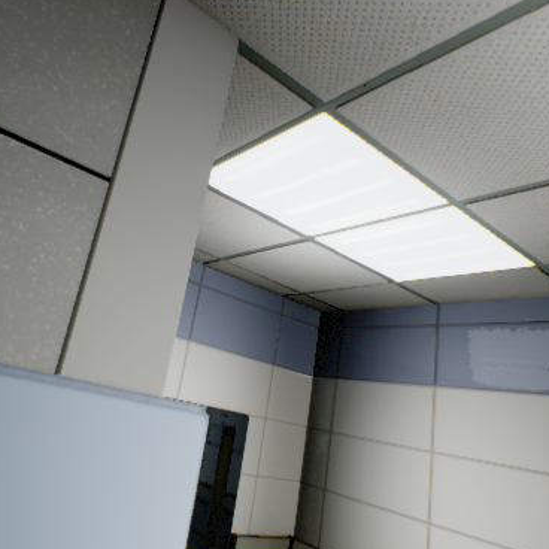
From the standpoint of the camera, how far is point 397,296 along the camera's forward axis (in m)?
4.26

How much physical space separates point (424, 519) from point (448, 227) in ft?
7.63

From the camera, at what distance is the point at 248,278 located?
442 centimetres

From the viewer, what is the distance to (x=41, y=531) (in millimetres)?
898

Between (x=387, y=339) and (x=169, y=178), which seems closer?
(x=169, y=178)

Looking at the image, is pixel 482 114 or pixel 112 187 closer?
pixel 112 187

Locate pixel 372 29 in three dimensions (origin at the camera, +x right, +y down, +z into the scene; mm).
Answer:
(298, -783, 1541)

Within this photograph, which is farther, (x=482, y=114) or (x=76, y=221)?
(x=482, y=114)

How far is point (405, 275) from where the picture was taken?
3724mm

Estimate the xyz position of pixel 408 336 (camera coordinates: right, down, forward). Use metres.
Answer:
(1.13, 0.53, 4.42)

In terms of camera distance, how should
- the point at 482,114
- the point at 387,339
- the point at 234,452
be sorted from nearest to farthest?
the point at 482,114
the point at 234,452
the point at 387,339

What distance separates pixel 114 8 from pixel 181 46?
8.9 inches

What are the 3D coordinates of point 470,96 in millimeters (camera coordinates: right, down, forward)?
(684, -644, 1798)

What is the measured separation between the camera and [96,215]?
1221 millimetres

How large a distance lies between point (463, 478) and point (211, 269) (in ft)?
8.24

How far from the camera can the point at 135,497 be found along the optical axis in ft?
3.36

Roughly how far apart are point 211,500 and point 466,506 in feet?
6.48

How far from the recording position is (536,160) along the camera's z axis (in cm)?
213

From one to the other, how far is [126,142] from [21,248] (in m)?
0.41

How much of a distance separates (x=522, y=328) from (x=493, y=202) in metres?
1.64

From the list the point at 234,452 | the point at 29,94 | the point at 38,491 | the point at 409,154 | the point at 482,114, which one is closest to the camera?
the point at 38,491

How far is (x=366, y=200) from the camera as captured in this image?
266cm

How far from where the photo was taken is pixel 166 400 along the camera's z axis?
1.16m
